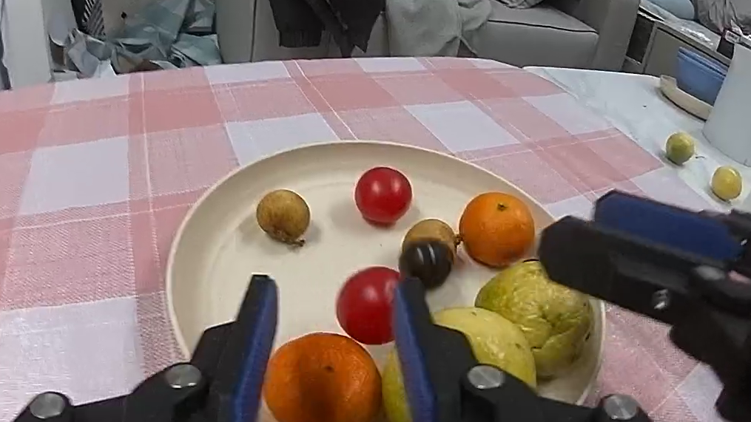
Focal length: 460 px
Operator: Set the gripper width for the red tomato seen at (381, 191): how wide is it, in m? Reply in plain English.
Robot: The width of the red tomato seen at (381, 191) is 0.030 m.
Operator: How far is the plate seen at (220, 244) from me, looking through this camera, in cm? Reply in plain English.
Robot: In camera coordinates, the plate seen at (220, 244) has a depth of 21.1 cm.
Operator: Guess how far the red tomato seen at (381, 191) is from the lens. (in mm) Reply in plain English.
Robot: The distance from the camera to the red tomato seen at (381, 191) is 233 mm.
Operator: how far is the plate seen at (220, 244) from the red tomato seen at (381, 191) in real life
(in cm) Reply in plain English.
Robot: The real-world distance between the red tomato seen at (381, 191) and the plate seen at (220, 244) is approximately 8.5 cm.
